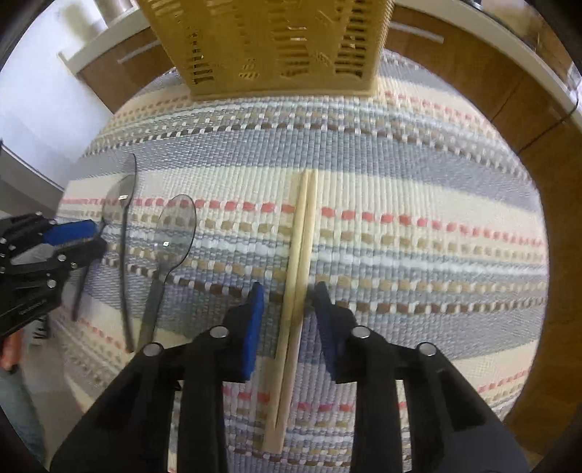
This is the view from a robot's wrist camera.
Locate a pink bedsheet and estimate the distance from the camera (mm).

I don't see the pink bedsheet anywhere in the frame.

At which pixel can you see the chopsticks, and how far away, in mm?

(300, 277), 131 millimetres

